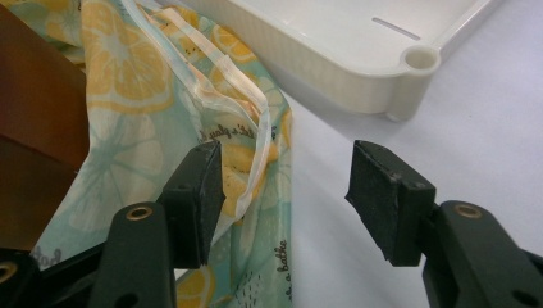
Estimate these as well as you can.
How long would a straight line from the spot at column 402, row 45 to the spot at column 151, row 222 be?
A: 69.7 cm B: 139.2 cm C: 34.9 cm D: 17.5 cm
D
The spot at column 429, row 223 is it farther from camera than the spot at column 402, row 45?
A: Yes B: No
B
What distance separates the spot at column 78, row 125 from the camera?
A: 37.0 cm B: 9.4 cm C: 18.6 cm
B
Is the spot at column 347, row 263 nearer than 30 cm to the camera or not?
A: Yes B: No
A
Checking: how far is the spot at column 151, row 222 from my camera right now?
A: 4.4 cm B: 2.1 cm C: 3.0 cm D: 6.4 cm
D
The spot at column 147, row 154 is how far from the camera?
A: 2.1 cm B: 9.6 cm C: 4.5 cm
B
